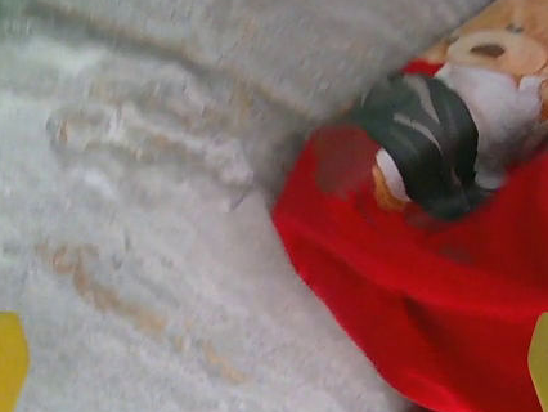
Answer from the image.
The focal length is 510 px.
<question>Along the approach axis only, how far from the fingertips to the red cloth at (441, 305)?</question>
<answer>69 millimeters</answer>
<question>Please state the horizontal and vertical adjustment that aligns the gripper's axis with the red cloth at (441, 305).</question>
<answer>59 millimeters right, 55 millimeters down</answer>
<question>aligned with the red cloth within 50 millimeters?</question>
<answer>no</answer>
